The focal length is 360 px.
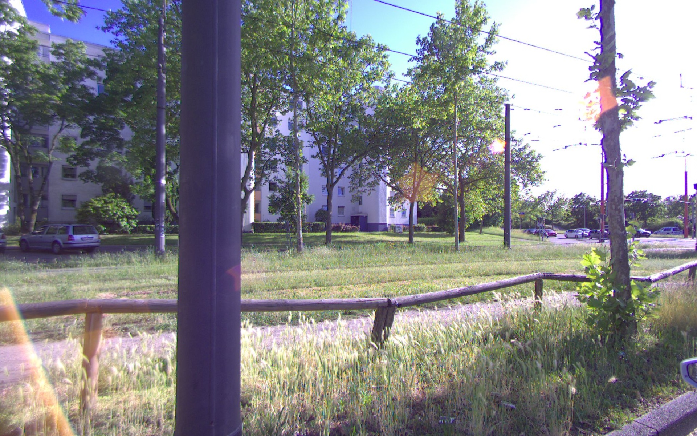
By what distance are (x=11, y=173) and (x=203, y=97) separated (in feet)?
137

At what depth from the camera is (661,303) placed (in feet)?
15.8

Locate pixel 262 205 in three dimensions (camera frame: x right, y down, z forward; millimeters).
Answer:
(-11417, -1893, 46085)

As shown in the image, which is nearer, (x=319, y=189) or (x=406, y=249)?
(x=406, y=249)

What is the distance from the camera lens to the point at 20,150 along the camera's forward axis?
88.1ft

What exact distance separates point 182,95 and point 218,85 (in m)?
0.22

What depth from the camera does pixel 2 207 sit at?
1155 inches

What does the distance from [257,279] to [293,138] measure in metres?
8.21

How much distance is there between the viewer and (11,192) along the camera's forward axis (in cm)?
3134

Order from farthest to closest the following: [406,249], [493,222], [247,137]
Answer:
[493,222] → [247,137] → [406,249]

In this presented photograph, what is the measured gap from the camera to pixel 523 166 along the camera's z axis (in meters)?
31.7

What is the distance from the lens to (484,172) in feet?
115

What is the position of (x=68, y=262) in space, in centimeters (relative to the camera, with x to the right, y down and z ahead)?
(-878, 126, 1109)

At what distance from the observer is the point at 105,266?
939cm

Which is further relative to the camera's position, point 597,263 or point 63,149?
point 63,149

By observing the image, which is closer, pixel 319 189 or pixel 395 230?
pixel 395 230

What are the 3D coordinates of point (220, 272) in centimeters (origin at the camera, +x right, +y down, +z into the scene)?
(-355, 135, 969)

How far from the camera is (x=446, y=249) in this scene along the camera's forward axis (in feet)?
61.2

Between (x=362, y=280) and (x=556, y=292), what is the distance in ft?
14.0

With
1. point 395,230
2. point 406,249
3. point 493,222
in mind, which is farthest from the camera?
point 493,222

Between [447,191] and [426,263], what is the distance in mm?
31103

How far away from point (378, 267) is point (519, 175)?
1183 inches

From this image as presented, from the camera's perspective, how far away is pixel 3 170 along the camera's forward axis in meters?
29.4
